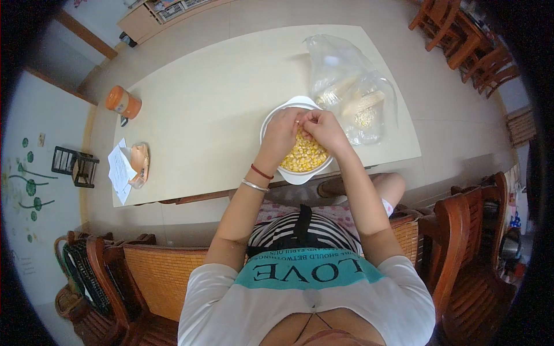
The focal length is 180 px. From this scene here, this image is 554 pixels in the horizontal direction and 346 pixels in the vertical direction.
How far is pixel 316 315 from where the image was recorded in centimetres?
16.5

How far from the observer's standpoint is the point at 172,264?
659 mm

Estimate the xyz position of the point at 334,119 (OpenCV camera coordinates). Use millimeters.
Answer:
(126, -118, 319)

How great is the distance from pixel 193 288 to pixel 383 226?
14.92 inches

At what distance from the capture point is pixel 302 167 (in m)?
0.390

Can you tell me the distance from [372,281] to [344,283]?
0.045m

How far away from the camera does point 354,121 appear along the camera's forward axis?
0.439 meters

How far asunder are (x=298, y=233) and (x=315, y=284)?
132 mm

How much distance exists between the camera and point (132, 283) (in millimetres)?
700

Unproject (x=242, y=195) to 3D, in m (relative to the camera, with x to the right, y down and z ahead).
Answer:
(-0.056, 0.031, 0.348)

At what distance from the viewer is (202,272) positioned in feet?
0.799

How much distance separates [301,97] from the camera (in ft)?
1.218

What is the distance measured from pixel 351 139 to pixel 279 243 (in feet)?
1.025

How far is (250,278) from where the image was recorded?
0.804 ft

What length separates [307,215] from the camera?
0.411 meters

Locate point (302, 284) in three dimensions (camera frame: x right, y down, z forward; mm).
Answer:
(48, 160, 232)
